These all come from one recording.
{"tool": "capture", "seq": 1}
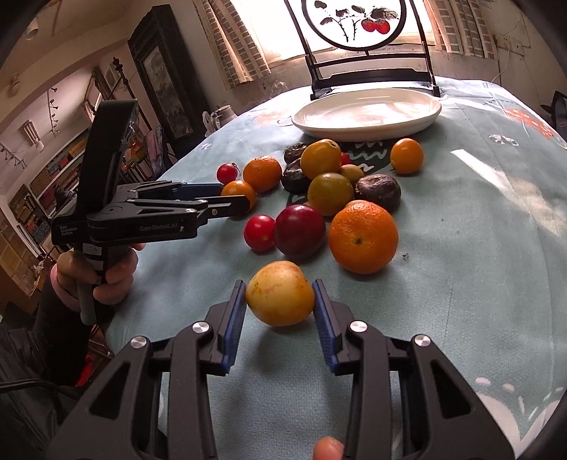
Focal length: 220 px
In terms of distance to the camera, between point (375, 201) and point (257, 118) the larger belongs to point (257, 118).
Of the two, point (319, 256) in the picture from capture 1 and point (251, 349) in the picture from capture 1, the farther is point (319, 256) in the picture from capture 1.
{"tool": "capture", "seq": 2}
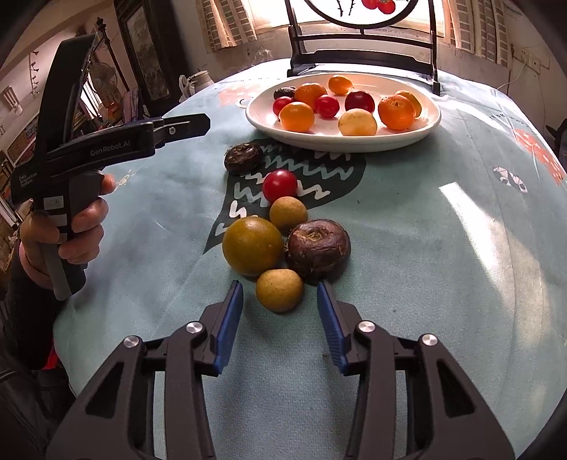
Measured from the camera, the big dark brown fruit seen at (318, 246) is 12 cm away.
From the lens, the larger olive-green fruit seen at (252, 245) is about 13 cm away.
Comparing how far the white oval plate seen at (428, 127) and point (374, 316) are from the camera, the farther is the white oval plate seen at (428, 127).
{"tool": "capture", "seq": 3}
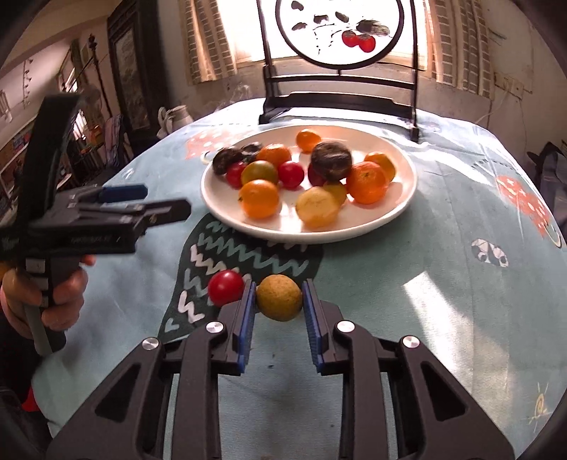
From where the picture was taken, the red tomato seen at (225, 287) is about 15 cm away.
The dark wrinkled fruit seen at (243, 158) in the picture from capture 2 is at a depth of 21 cm.
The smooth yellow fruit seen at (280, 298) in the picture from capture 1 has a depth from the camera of 10 cm.
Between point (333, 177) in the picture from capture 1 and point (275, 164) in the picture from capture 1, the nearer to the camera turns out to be point (333, 177) in the picture from capture 1.
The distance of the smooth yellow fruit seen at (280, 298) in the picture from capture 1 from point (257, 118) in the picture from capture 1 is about 53 cm.
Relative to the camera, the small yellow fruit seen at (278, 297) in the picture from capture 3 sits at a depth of 11 cm.
